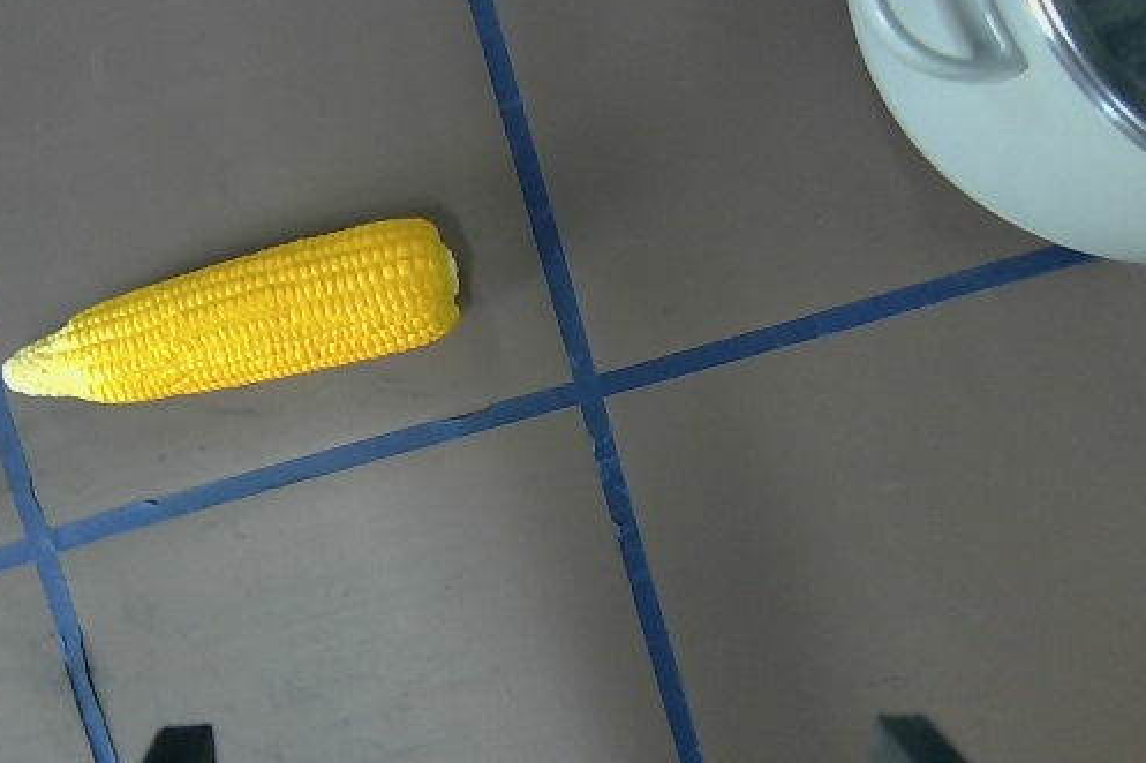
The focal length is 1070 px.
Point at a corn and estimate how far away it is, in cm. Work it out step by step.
Pixel: (360, 293)
Opposite edges: (3, 374), (455, 271)
Span in pixels = √((455 − 3)² + (374 − 271)²) = 464 px
Real span ≈ 18.6 cm
Depth = focal length × real span / span in pixels = 1070 × 18.6 / 464 = 42.9 cm
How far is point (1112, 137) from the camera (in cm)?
30.3
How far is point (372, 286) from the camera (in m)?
0.398
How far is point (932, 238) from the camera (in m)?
0.436
